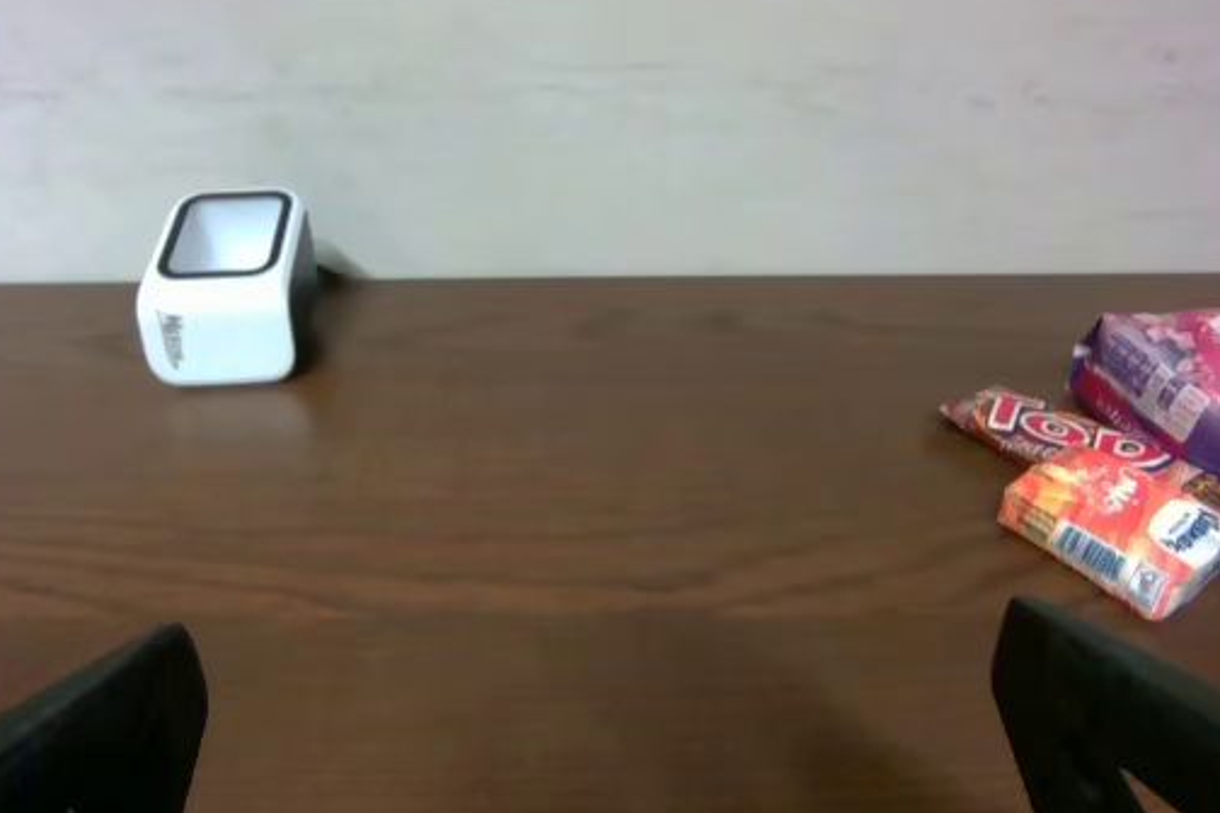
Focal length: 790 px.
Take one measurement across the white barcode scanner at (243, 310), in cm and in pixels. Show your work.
Physical size ≈ 12.3 cm
Edges: (243, 192), (243, 383)
Apparent size = 383 − 192 = 191 px
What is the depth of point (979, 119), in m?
0.552
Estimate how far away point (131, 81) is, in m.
0.531
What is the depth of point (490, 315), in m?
0.562
